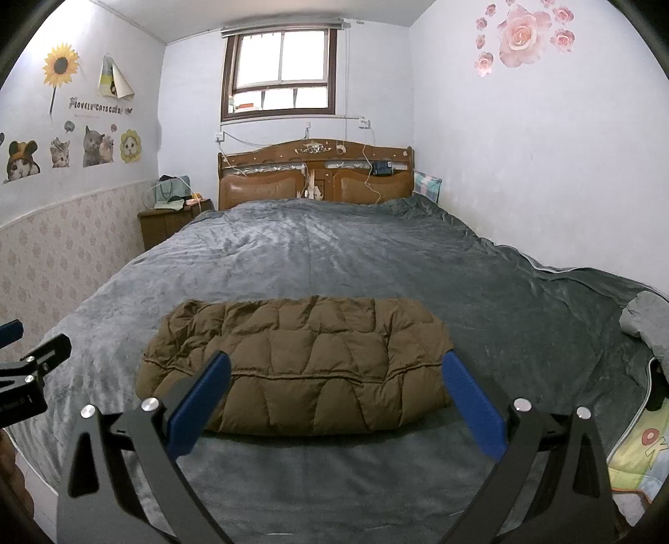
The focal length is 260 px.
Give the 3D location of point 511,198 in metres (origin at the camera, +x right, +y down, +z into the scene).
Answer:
(0.849, -0.371, 1.001)

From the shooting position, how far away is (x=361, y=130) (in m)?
2.053

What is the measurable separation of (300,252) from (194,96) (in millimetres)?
2148

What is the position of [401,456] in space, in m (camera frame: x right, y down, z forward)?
(0.088, 0.248, 0.280)

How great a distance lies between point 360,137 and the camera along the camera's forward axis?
6.817 ft

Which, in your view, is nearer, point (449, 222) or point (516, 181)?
point (516, 181)

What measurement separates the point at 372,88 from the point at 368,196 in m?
1.077

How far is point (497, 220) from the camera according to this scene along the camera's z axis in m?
1.132

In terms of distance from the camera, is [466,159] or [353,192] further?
[353,192]

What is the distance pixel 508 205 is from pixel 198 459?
4.703 ft

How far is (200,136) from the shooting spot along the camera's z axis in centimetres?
191.9

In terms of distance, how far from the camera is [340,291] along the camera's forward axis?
2.433 ft

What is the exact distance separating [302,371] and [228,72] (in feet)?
8.710

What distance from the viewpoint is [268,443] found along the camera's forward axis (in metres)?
0.297

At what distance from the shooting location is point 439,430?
0.315 meters

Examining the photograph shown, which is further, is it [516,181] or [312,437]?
[516,181]

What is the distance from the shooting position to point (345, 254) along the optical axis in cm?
103.1

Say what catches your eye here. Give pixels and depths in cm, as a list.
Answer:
- coat (301, 356): 34.1 cm
- carved wooden headboard (316, 174): 209.0 cm
